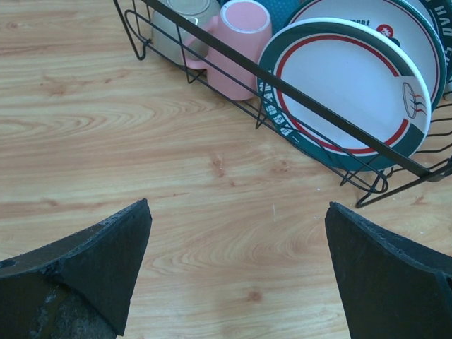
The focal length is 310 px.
aim check on the pink mug, tolerance 1.9 cm

nope

Compute the distance along the gripper's forward axis from the finger tips to the pink mug. (Unit: centimetres) Roughly is fine.

Roughly 25 cm.

